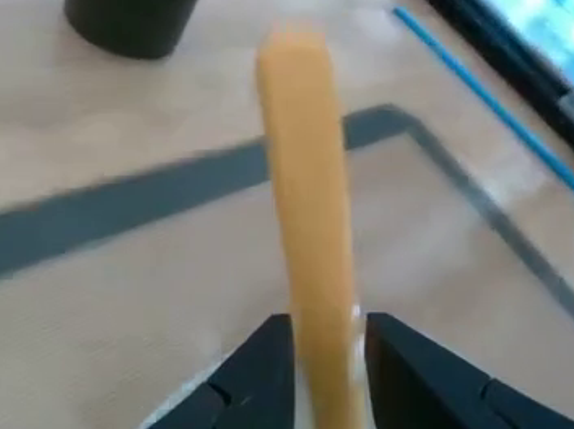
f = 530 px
The approach-axis offset between the TCP and the wooden handle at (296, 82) is 0.02 meters.
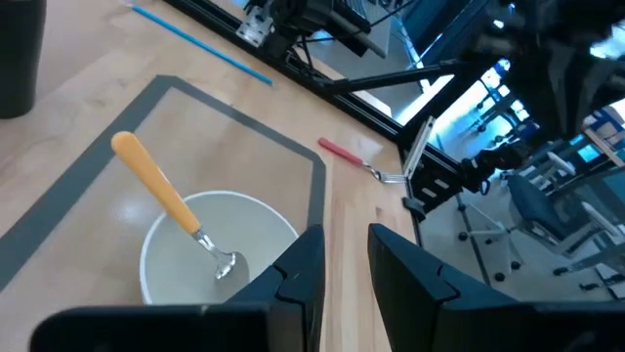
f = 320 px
The approach-axis offset between the TCP and the wooden handle at (131, 152) is 0.12 meters.
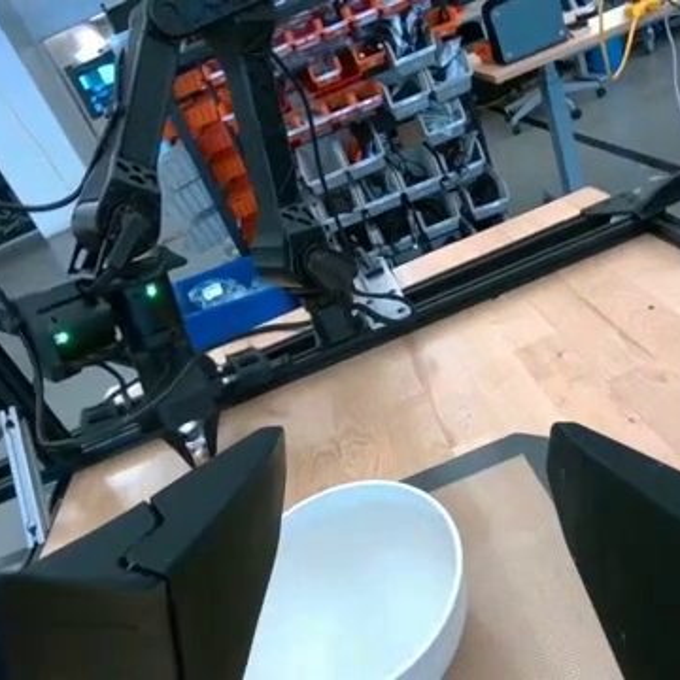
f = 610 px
The approach-axis offset between the TCP and the white bowl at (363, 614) is 0.22 meters.
